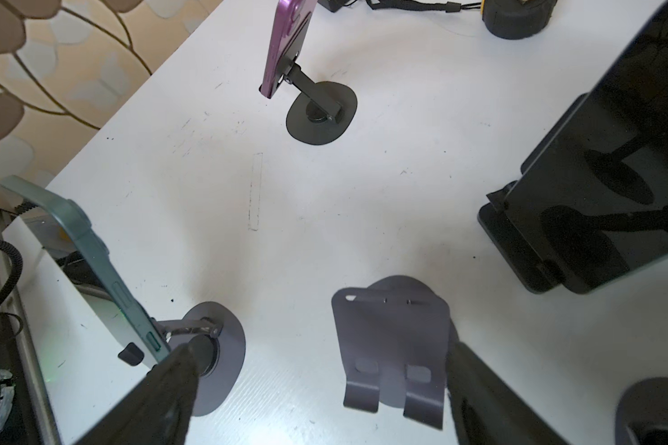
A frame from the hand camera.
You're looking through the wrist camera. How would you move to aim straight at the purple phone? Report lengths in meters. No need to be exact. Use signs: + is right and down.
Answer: (-0.01, -0.10)
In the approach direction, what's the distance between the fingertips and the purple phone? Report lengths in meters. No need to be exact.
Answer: 0.16
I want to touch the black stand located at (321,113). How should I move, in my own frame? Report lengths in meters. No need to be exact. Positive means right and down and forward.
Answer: (0.00, 0.00, 0.28)
